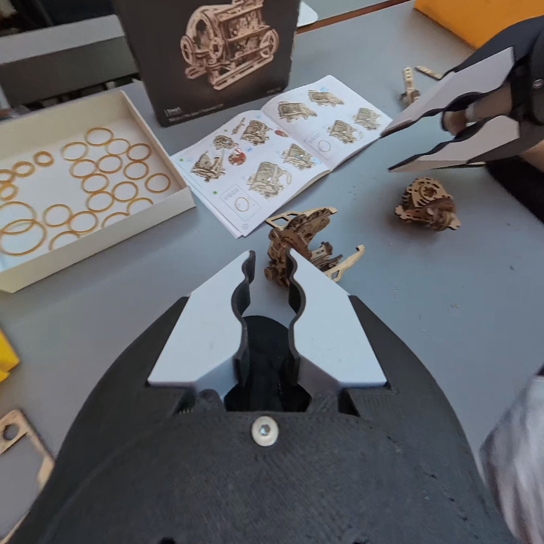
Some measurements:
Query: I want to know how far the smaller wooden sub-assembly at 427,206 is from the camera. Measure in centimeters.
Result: 24.2
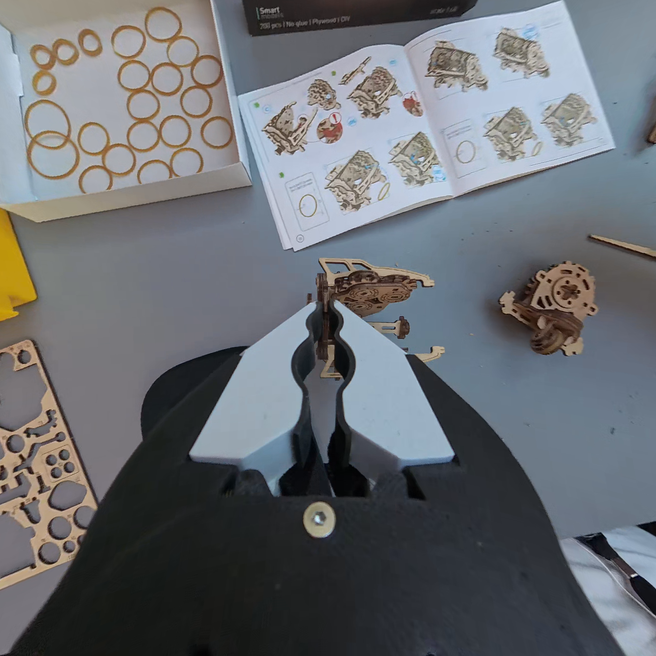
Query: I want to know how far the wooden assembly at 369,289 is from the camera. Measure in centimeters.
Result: 17.2
